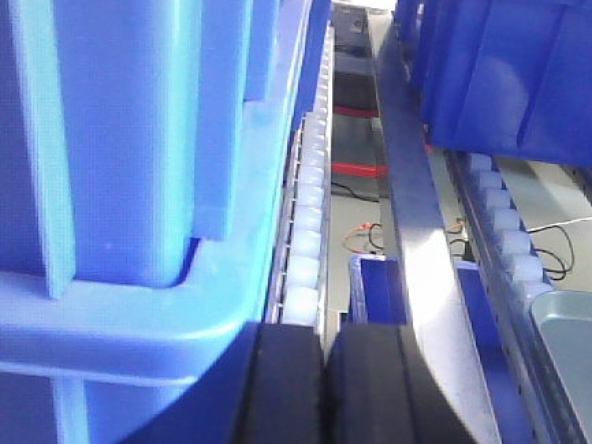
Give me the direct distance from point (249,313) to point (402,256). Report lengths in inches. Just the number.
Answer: 12.7
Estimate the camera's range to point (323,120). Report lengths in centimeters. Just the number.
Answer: 74.7
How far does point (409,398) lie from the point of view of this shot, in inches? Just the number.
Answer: 3.6
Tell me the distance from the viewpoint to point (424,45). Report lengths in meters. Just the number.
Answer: 0.745
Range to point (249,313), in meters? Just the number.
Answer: 0.181
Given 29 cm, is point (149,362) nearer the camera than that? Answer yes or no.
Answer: Yes.
